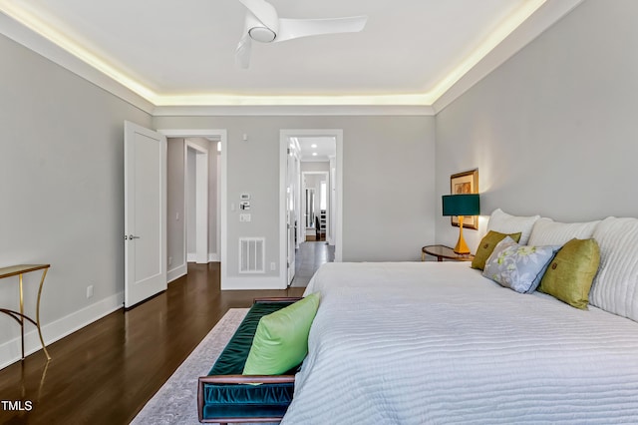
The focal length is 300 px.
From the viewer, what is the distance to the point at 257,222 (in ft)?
14.8

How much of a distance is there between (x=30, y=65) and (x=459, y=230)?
4.57 m

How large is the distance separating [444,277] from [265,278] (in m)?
2.98

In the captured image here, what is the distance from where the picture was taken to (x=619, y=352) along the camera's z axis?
1.08 m

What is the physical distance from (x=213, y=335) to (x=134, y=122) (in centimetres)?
300

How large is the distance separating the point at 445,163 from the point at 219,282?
3.87 metres

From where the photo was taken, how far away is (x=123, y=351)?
2582mm

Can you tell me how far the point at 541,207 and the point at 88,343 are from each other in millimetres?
4037

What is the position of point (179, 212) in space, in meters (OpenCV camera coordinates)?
(-2.51, 0.01, 5.45)

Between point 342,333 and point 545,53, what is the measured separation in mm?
2584

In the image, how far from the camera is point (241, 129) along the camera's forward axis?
449cm

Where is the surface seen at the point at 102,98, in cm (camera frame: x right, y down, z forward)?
(-246, -130, 343)

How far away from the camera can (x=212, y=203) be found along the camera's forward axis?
22.0 feet

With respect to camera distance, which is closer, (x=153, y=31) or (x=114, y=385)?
(x=114, y=385)

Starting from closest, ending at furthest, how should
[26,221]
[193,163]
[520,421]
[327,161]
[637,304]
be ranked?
[520,421], [637,304], [26,221], [193,163], [327,161]

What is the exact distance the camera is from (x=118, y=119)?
371 cm

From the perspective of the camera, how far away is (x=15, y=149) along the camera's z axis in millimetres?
2467

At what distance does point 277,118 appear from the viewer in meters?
4.48

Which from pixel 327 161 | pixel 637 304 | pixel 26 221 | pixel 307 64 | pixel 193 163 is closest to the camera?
pixel 637 304

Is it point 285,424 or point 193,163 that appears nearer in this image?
point 285,424

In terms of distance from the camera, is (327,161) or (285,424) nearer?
(285,424)

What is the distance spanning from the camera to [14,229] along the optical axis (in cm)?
245

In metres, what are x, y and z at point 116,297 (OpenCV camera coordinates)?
(-2.46, 1.03, 3.67)
